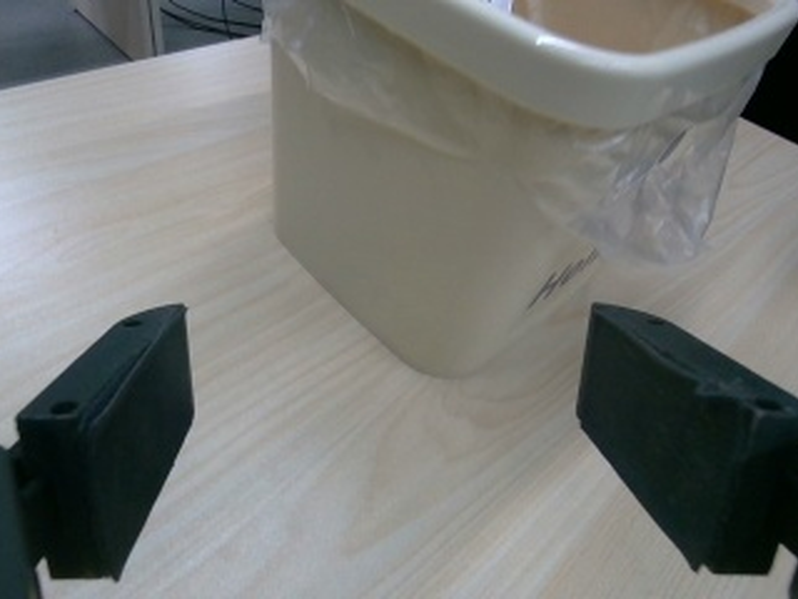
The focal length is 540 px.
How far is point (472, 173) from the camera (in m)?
0.17
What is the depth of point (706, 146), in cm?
19.3
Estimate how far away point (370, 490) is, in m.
0.21
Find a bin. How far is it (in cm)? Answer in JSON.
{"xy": [502, 131], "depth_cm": 15.2}
